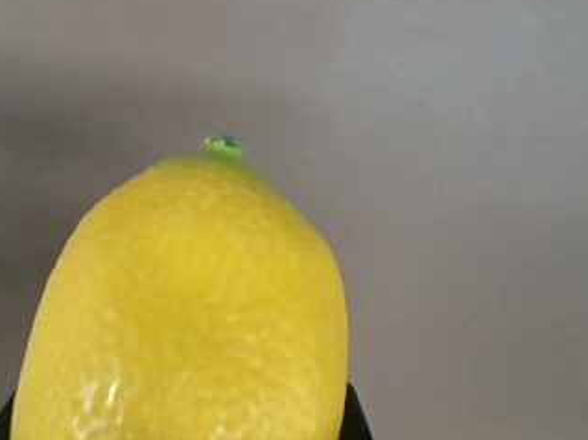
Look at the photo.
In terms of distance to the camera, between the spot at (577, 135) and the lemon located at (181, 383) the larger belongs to the spot at (577, 135).
